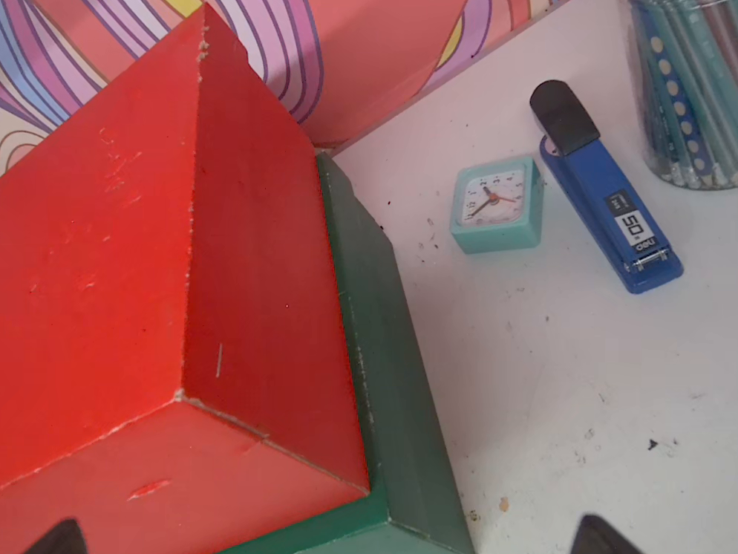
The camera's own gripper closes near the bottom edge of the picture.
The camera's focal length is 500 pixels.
Input: Could you estimate how far the small teal clock near <496, 204> is from the camera?
Output: Roughly 0.387 metres from the viewpoint.
Input: From the tips of the fingers, how far forward along the approach axis is the blue stapler near <602, 200>?
Output: Around 0.241 metres to go.
Input: Does reaching the small teal clock near <496, 204> mean moving the hand left or right?
Output: Confirmed: right.
Input: How should I move, left or right, to get my gripper in line with the blue stapler near <602, 200>?
Output: Right!
